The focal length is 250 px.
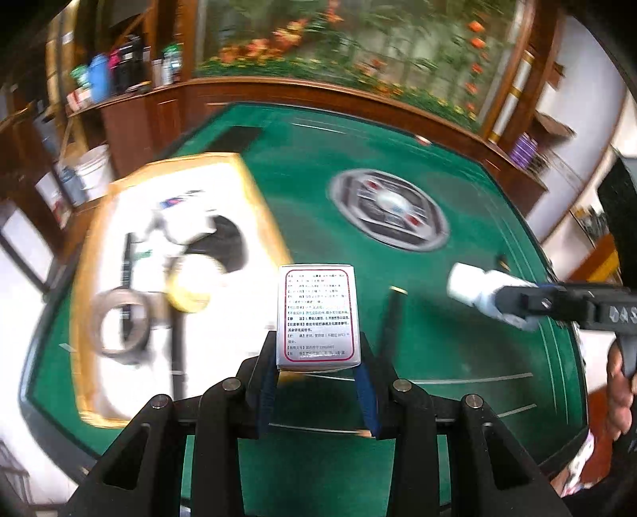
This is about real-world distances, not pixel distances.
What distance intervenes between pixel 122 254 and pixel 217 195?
122mm

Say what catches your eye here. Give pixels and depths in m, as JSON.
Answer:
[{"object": "green table", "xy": [458, 350], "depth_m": 0.217}, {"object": "silver box", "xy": [319, 314], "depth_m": 0.098}, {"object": "white bottle", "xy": [474, 288], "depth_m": 0.150}]

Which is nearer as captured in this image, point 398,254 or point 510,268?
point 398,254

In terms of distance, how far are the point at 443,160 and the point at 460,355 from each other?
53.1 centimetres

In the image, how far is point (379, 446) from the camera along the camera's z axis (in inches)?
6.09

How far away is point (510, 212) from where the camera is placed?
456 millimetres

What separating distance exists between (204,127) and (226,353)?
0.494 metres

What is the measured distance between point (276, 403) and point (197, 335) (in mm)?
84

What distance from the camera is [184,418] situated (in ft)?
0.203

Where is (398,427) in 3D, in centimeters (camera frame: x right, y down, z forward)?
(2.6, 4.8, 6.2)

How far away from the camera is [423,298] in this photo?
249mm

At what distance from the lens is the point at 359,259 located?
0.266 metres

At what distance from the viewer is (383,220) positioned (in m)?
0.315

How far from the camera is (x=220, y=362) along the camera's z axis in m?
0.172

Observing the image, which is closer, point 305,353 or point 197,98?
point 305,353

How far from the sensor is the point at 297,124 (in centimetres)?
48.8

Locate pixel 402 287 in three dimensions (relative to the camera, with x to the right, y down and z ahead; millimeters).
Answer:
(94, 14, 252)

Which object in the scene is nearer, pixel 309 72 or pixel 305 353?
pixel 305 353
